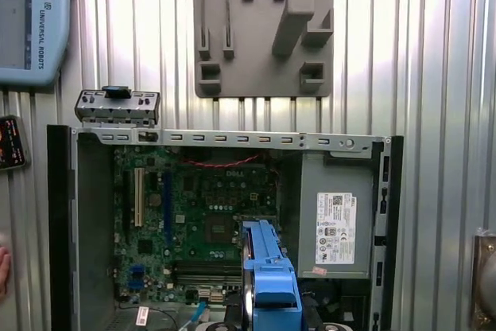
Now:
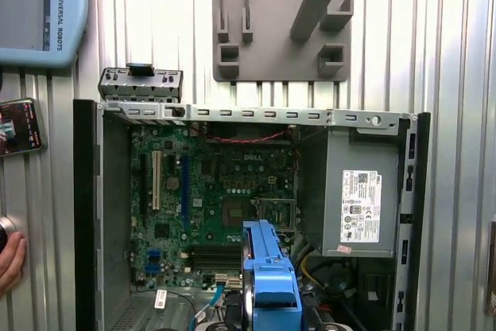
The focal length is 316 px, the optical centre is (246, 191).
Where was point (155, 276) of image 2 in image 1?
[139, 292]
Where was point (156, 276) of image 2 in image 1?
[139, 292]
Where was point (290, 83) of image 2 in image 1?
[272, 99]
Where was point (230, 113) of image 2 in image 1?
[203, 138]
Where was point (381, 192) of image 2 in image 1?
[356, 214]
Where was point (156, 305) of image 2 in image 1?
[138, 323]
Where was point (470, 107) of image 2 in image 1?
[453, 121]
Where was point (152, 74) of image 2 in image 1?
[128, 96]
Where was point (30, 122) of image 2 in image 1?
[13, 139]
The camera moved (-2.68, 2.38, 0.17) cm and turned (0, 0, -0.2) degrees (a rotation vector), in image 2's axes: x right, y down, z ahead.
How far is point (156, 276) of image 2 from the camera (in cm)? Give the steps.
Same point in image 1: (139, 292)
Lens distortion: small
Without the rotation = (139, 292) rotated by (0, 0, 0.2) degrees = (139, 292)
Disparity in x = 139 - 156 = -17 px
Pixels from centre = 139 - 246 = -107 px
Depth = (focal length × move right - pixels from centre × move ahead) / disparity = (316 × (-2.68) - (-107) × 0.17) / (-17) = (-846.88 - (-18.19)) / (-17) = -828.69 / (-17) = 48.7 cm
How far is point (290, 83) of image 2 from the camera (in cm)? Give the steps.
Same point in image 1: (272, 99)
Lens distortion: small
Without the rotation = (272, 99) rotated by (0, 0, 0.2) degrees = (272, 99)
Disparity in x = 272 - 290 = -18 px
Pixels from centre = 272 - 246 = 26 px
Depth = (focal length × move right - pixels from centre × move ahead) / disparity = (316 × (-2.68) - 26 × 0.17) / (-18) = (-846.88 - 4.42) / (-18) = -851.3 / (-18) = 47.3 cm
